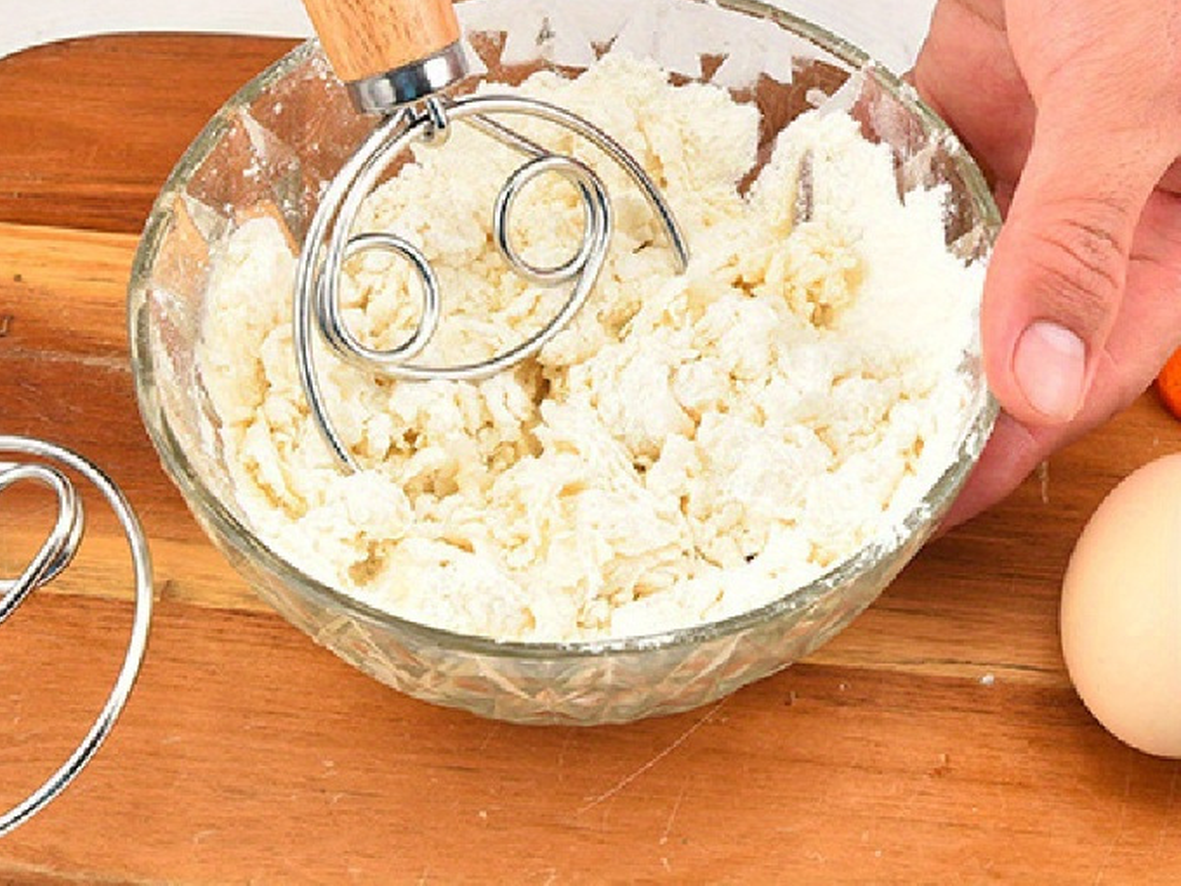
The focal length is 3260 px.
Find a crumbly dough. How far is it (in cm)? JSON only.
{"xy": [624, 396], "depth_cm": 59.1}
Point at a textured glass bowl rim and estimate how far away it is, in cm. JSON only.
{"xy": [615, 645], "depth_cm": 53.8}
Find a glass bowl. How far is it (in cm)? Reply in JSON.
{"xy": [289, 183], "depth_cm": 65.0}
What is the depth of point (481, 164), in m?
0.642
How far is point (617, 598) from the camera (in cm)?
56.7
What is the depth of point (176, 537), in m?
0.629
